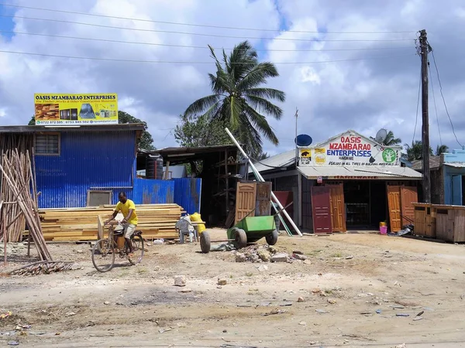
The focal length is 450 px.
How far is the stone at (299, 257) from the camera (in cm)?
1172.7
